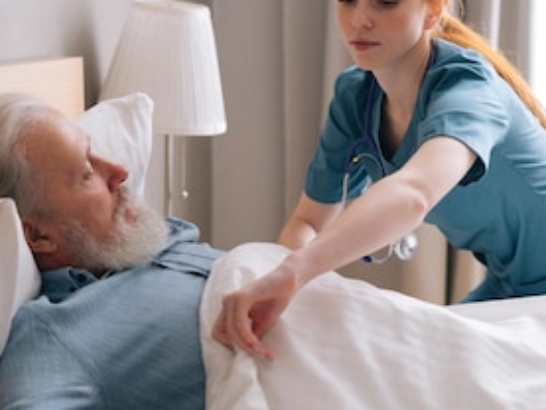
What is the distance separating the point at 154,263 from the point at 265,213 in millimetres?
1405

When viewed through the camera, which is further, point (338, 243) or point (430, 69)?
point (430, 69)

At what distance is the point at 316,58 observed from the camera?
309 cm

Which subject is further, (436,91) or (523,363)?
(436,91)

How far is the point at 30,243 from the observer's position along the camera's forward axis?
1.72 meters

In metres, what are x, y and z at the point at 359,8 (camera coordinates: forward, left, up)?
(1.94, -0.13, 0.30)

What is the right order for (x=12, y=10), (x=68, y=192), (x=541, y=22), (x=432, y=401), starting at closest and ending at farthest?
(x=432, y=401) < (x=68, y=192) < (x=12, y=10) < (x=541, y=22)

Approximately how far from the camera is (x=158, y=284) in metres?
1.69

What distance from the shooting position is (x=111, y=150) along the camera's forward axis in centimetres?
193

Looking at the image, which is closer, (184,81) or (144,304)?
(144,304)

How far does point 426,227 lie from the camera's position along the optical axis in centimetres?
296

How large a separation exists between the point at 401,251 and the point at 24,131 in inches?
25.4

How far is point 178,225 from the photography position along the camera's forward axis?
6.30 ft

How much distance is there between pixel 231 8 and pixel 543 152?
127 cm

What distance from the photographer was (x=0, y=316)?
1.53 m

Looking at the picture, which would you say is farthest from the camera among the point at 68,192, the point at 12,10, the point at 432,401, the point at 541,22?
the point at 541,22

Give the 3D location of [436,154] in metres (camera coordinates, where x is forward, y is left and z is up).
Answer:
(1.63, -0.21, 0.07)

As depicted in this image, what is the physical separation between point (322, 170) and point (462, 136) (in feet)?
1.67

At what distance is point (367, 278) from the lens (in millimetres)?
3118

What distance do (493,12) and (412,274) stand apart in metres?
0.64

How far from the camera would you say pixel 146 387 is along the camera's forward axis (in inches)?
60.5

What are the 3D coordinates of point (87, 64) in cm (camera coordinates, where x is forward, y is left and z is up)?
(238, 35, 26)

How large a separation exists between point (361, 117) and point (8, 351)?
83 cm
